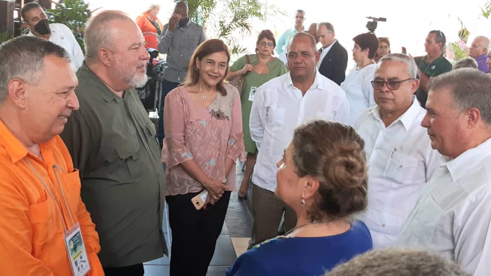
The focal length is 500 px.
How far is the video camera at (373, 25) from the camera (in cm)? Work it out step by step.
Edges: (366, 18), (386, 18)
True size: about 26.4 cm
Apparent size = 386 - 366 = 20 px
Distance from the camera = focal length * true size / apparent size = 500 * 26.4 / 20 = 660.0 cm
